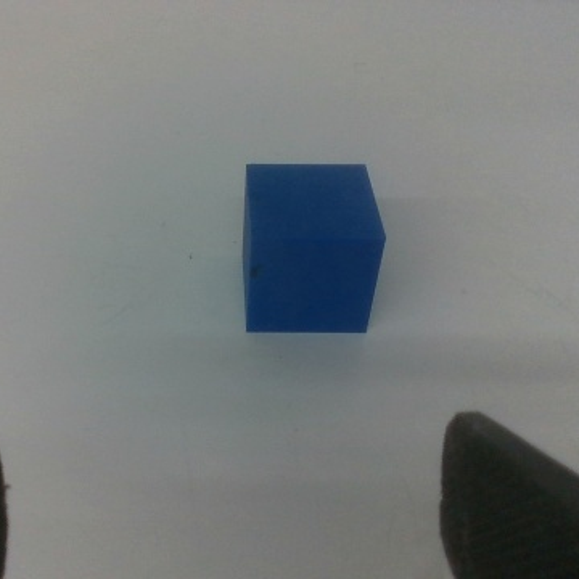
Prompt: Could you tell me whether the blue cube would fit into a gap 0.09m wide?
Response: Yep.

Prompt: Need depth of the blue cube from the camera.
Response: 0.257m.

